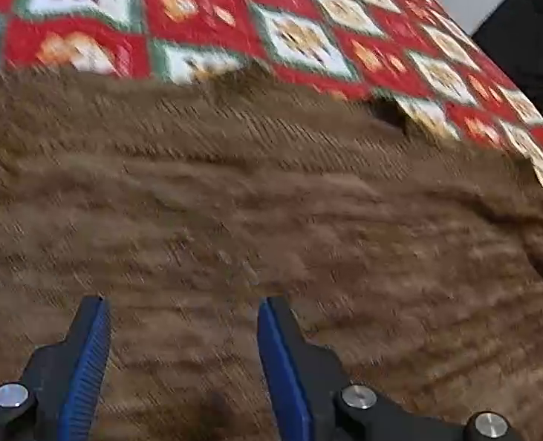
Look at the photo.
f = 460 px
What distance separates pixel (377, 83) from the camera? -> Approx. 15.3 in.
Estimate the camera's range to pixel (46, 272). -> Approx. 5.6 in.
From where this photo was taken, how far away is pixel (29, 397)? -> Approx. 2.7 in.
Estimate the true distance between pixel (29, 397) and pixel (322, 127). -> Approx. 9.7 in.
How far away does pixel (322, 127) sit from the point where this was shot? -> Approx. 11.3 in.
